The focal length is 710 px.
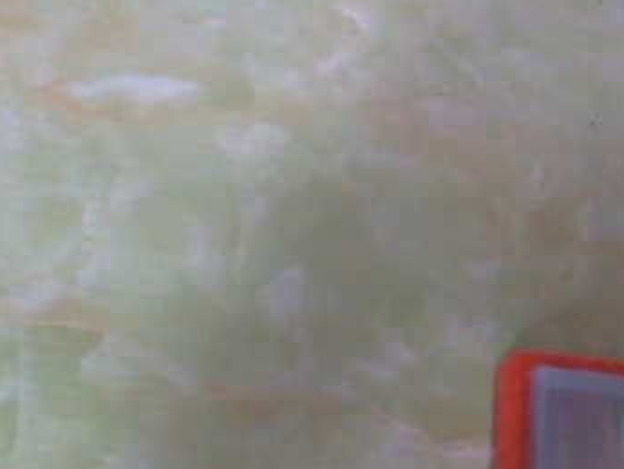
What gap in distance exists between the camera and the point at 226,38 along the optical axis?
19.2 centimetres

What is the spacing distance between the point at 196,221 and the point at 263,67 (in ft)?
0.15

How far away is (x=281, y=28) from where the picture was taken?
0.20 m

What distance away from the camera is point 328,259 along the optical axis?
18.0 centimetres

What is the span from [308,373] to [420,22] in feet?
0.36

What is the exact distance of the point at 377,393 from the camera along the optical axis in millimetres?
172

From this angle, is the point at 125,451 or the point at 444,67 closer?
the point at 125,451

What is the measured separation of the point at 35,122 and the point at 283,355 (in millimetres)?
79

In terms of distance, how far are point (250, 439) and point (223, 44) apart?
10.1 centimetres

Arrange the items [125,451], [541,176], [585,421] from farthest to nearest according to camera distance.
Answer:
1. [541,176]
2. [585,421]
3. [125,451]

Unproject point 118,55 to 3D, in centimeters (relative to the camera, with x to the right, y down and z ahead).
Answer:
(-4.7, -4.4, 18.4)

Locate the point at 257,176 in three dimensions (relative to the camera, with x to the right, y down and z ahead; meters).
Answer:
(-0.013, -0.014, 0.182)

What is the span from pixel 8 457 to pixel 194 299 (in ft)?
0.16

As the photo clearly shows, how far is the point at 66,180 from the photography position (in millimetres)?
171

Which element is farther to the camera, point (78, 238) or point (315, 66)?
point (315, 66)

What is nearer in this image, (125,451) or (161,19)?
(125,451)

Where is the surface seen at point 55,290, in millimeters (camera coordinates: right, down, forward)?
(-56, 12, 163)

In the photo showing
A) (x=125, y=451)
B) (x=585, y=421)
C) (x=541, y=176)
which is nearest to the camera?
(x=125, y=451)

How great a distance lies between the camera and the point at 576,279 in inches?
7.69

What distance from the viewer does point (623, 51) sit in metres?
0.23

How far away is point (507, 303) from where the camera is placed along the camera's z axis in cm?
18.8

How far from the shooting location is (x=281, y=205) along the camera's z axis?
0.596 ft

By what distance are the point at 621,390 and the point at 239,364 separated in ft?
0.34
